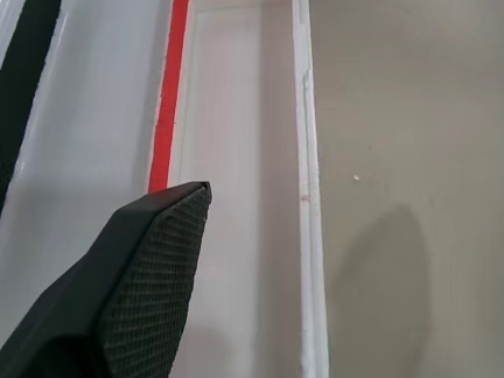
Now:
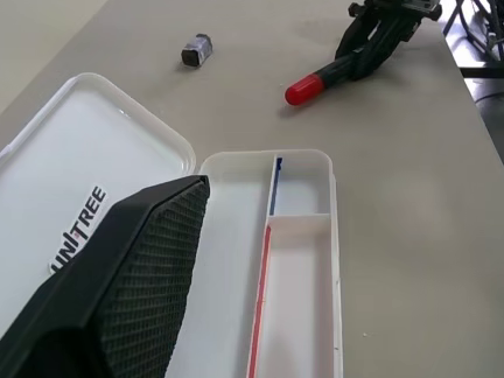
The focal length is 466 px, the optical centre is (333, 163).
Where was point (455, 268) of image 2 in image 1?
[487, 65]
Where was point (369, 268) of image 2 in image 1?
[352, 62]
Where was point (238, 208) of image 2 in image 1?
out of view
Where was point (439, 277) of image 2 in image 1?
[462, 77]
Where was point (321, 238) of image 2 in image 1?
[273, 8]
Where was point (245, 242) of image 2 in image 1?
[142, 14]
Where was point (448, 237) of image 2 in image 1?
[475, 17]
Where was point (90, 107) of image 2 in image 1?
out of view
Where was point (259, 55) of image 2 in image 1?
out of view
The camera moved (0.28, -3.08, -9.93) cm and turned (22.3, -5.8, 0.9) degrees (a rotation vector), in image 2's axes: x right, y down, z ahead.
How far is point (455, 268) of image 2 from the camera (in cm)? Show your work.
Match in image 1: (487, 65)
Lens distortion: small
With the camera's turn undone = (487, 65) rotated by (-22.3, 5.8, -0.9) degrees = (540, 246)
Disparity in x = 540 − 455 = 85 px
Pixels from centre = 540 − 333 = 207 px
Depth = (focal length × move right − pixels from centre × move ahead) ÷ disparity = (466 × 0.28 − 207 × (-9.93)) ÷ 85 = (130.48 − (-2055.51)) ÷ 85 = 2185.99 ÷ 85 = 25.7 cm
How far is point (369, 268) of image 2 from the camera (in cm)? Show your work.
Match in image 1: (352, 62)
Lens distortion: small
With the camera's turn undone = (352, 62) rotated by (-22.3, 5.8, -0.9) degrees = (400, 245)
Disparity in x = 400 − 369 = 31 px
Pixels from centre = 400 − 333 = 67 px
Depth = (focal length × move right − pixels from centre × move ahead) ÷ disparity = (466 × 0.28 − 67 × (-9.93)) ÷ 31 = (130.48 − (-665.31)) ÷ 31 = 795.79 ÷ 31 = 25.7 cm
